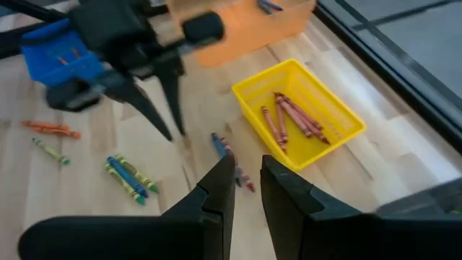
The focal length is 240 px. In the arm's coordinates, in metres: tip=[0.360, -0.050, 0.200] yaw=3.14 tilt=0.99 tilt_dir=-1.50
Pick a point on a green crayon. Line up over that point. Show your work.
Green crayon: at (111, 170)
Spot straight below the gripper: (258, 245)
Gap right in the image ≈ -0.204 m
Gap up in the image ≈ 0.098 m
Image right, in the arm's axes = (cos(yaw), sin(yaw)) = (cos(3.14), sin(3.14)) = (-1.000, 0.002)
Image up, in the arm's axes = (-sin(yaw), cos(yaw)) = (-0.002, -1.000)
Move = gap right × image right + gap up × image up = -0.204 × (-1.000, 0.002) + 0.098 × (-0.002, -1.000) = (0.204, -0.098) m
Goal = tip + move = (0.360, -0.050) + (0.204, -0.098) = (0.564, -0.148) m
Distance to move = √(0.204² + (-0.098)²) = 0.226 m
Already lined up (within 0.02 m)? 0.226 ≥ 0.02, so no
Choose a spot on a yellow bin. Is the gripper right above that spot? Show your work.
Yellow bin: at (286, 79)
Spot straight below the gripper: (258, 245)
Gap right in the image ≈ 0.061 m
Gap up in the image ≈ 0.235 m
Image right, in the arm's axes = (cos(yaw), sin(yaw)) = (cos(3.14), sin(3.14)) = (-1.000, 0.002)
Image up, in the arm's axes = (-sin(yaw), cos(yaw)) = (-0.002, -1.000)
Move = gap right × image right + gap up × image up = 0.061 × (-1.000, 0.002) + 0.235 × (-0.002, -1.000) = (-0.061, -0.235) m
Goal = tip + move = (0.360, -0.050) + (-0.061, -0.235) = (0.299, -0.285) m
Distance to move = √((-0.061)² + (-0.235)²) = 0.243 m
Lined up (within 0.02 m)? 0.243 ≥ 0.02, so no
